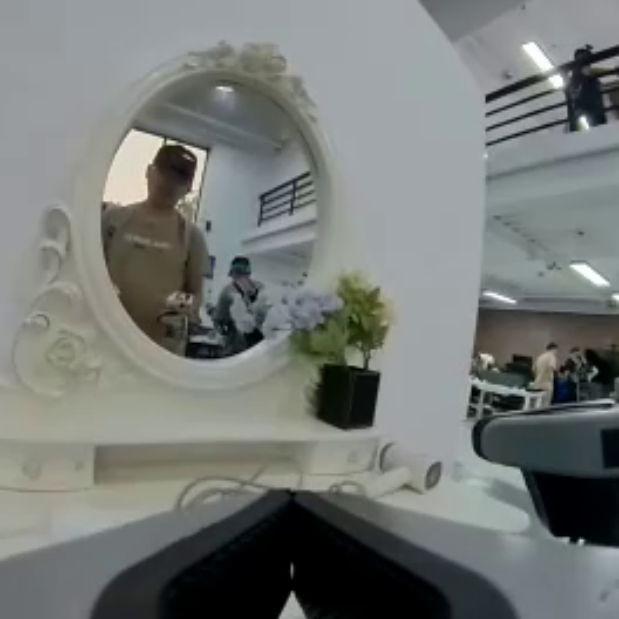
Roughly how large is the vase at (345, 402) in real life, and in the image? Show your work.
Real span ≈ 13.1 cm
Endpoints: (341, 428), (352, 365)
Span in pixels = √((352 - 341)² + (428 - 365)²) = 64 px
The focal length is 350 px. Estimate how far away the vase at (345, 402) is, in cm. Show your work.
Distance = focal length × real span / span in pixels = 350 × 13.1 / 64 = 71.6 cm
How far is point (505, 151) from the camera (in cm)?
294.8
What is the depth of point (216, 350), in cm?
70.4
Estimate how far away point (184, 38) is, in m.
0.587
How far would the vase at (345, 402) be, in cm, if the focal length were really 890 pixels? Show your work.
Distance = focal length × real span / span in pixels = 890 × 13.1 / 64 = 182.2 cm
